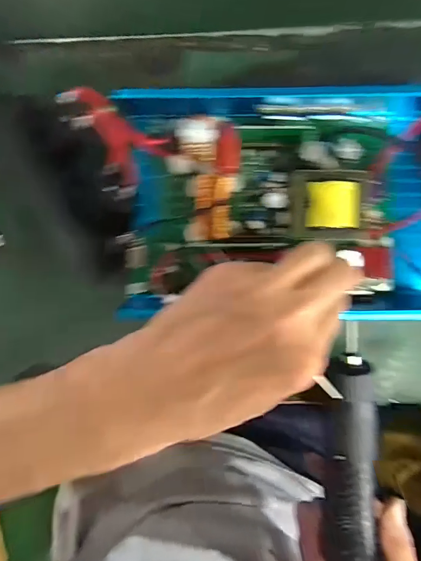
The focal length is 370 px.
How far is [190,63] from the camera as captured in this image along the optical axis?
262 mm

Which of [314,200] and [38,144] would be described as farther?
[38,144]

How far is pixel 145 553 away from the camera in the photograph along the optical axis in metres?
0.311

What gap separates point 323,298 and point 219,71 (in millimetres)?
192

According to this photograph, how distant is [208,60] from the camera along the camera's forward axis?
10.36 inches

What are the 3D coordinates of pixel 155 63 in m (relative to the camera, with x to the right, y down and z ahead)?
(-0.041, -0.162, 0.260)

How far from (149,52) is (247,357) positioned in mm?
229

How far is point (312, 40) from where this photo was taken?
0.259 m

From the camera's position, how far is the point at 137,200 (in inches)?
10.23

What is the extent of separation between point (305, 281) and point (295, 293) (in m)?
0.010

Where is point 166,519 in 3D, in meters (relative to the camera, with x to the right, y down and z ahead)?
(-0.040, 0.213, 0.360)

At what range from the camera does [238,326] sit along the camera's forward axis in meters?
0.175

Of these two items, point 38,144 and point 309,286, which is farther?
point 38,144

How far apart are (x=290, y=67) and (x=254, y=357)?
231mm

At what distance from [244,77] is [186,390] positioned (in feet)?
0.762

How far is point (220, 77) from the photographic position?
0.881ft

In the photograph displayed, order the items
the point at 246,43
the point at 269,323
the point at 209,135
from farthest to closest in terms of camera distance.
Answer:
the point at 246,43
the point at 209,135
the point at 269,323

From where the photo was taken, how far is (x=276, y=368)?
0.169 meters

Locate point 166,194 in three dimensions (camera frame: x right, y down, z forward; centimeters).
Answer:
(-3.1, -6.1, 26.0)

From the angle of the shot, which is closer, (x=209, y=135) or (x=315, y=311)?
(x=315, y=311)

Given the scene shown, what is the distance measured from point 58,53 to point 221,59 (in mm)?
120

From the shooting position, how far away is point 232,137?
231 millimetres

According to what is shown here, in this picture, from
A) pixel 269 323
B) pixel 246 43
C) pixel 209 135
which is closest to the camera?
pixel 269 323
